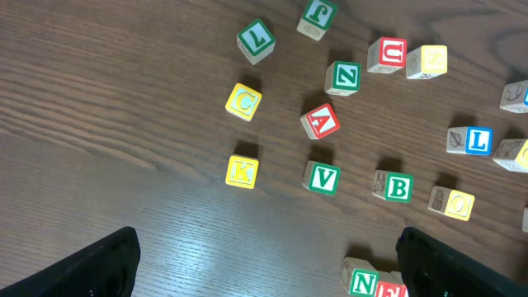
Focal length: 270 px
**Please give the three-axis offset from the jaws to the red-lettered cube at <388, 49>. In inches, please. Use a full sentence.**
For the tool tip to get to the red-lettered cube at <388, 49>, move it 5.2 in to the right, 1.6 in up and 9.2 in forward.

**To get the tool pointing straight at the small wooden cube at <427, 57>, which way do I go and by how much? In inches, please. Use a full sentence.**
To aim the arm at the small wooden cube at <427, 57>, jog it 6.9 in to the right and 1.4 in up.

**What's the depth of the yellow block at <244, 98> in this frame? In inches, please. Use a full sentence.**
The estimated depth of the yellow block at <244, 98> from the camera is 10.9 in.

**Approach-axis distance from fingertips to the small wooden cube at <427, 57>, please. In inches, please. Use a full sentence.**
The forward offset of the small wooden cube at <427, 57> from the gripper's fingertips along the tool axis is 9.2 in.

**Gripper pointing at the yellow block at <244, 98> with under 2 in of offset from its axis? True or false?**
true

